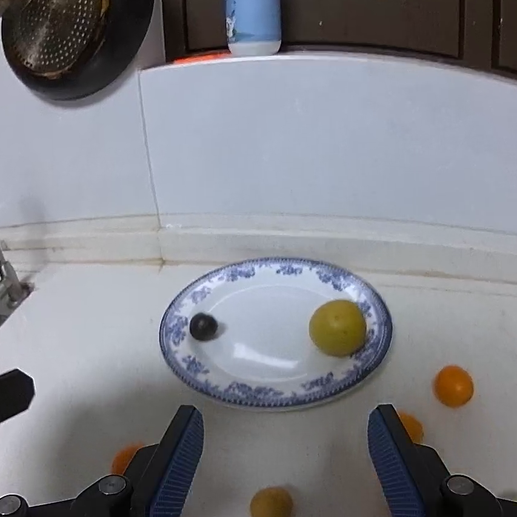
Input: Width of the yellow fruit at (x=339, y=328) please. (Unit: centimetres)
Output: about 4.8 cm
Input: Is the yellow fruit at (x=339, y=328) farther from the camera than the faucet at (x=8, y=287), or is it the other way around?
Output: the faucet
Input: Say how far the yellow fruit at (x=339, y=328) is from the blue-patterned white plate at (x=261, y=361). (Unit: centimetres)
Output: about 7.4 cm
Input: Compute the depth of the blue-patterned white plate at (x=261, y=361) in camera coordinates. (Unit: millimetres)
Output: about 322 mm
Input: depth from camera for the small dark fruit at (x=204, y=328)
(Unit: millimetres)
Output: about 334 mm
